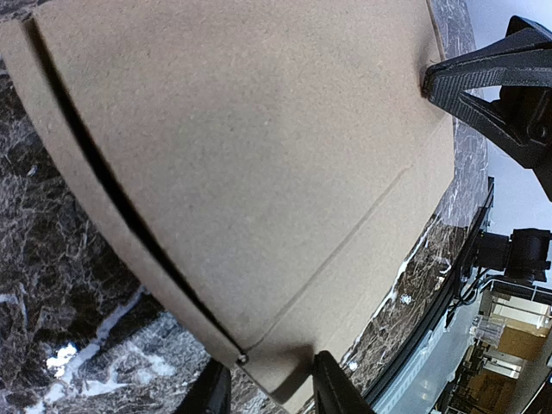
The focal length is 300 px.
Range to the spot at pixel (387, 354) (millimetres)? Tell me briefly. It's 264 mm away.
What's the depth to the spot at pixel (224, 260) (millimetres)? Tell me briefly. Looks like 62 mm.
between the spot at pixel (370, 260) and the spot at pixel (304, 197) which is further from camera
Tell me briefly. The spot at pixel (370, 260), it's more distant.
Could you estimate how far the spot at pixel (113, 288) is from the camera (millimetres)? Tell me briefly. Approximately 97 mm.
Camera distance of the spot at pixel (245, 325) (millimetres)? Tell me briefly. The camera is 69 mm from the spot at pixel (245, 325).
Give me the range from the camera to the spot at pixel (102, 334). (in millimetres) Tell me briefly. It's 95 mm away.
